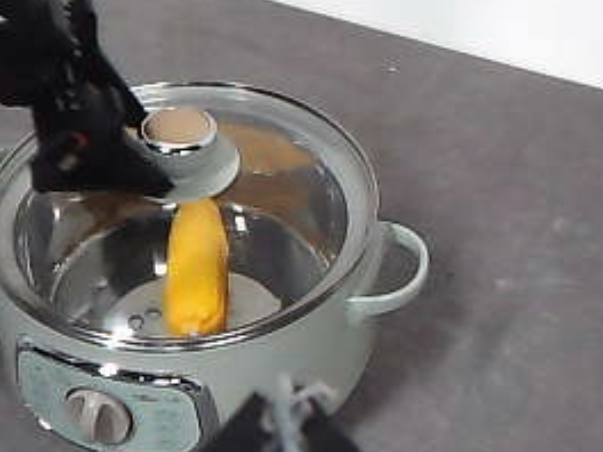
1. What's the as-the-crow-flies distance from the surface at (58, 224) to the corn at (199, 268)?
A: 7.1 centimeters B: 10.4 centimeters
B
2. What's the camera depth reading for the surface at (279, 154)?
A: 39.8 centimeters B: 68.0 centimeters
B
3. Range to the corn at (199, 268)?
A: 259.0 centimeters B: 128.6 centimeters C: 31.7 centimeters D: 63.9 centimeters
D
4. Compute the depth of the surface at (528, 254) in camera coordinates.
A: 9.7 centimeters B: 19.5 centimeters C: 78.4 centimeters D: 39.1 centimeters
C
